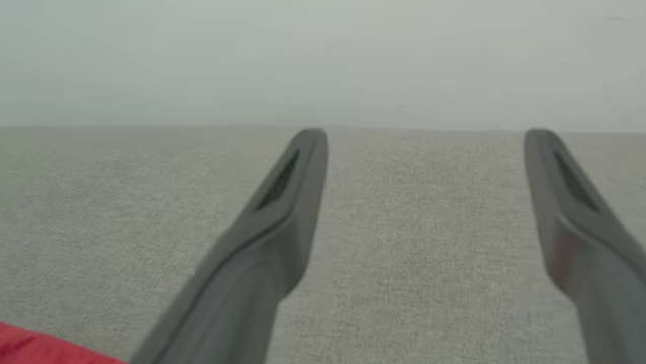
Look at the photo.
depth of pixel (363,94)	26.8in
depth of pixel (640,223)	13.1in
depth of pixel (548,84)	23.2in
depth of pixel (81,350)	12.2in
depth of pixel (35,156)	23.1in
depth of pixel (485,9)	22.2in
